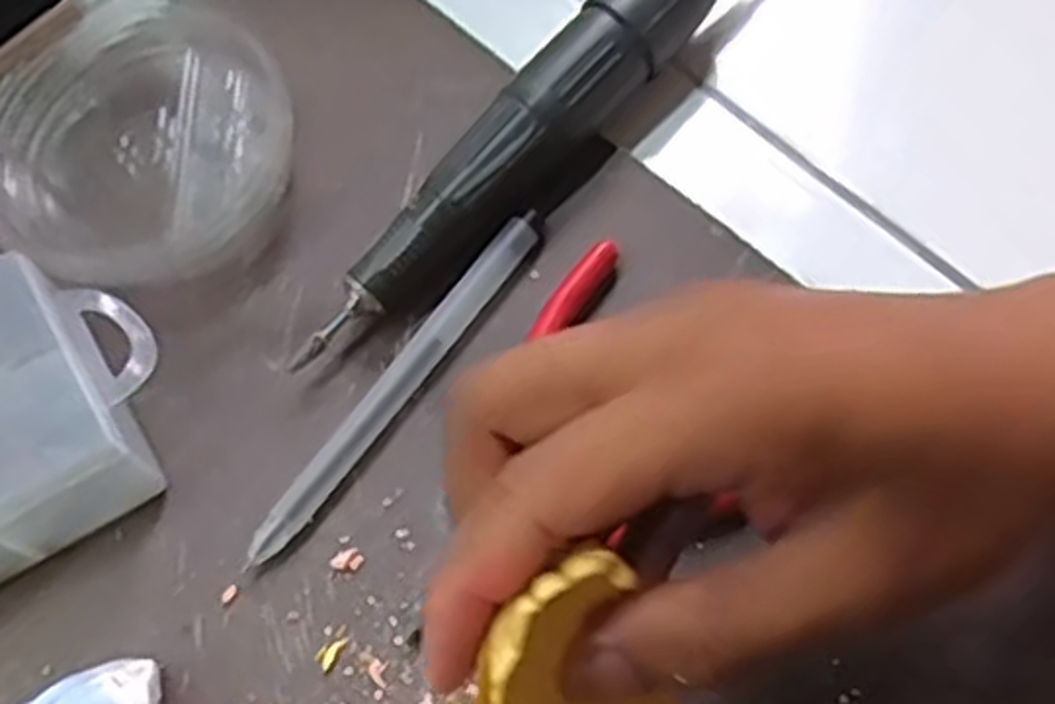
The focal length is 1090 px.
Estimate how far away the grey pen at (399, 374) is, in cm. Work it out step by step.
Edges: (536, 217), (246, 570)
True size across the view: about 12.9 cm
Apparent size = sqrt((536 - 246)^2 + (570 - 217)^2) = 457 px
Distance from the camera = focal length * true size / apparent size = 1090 * 12.9 / 457 = 30.8 cm
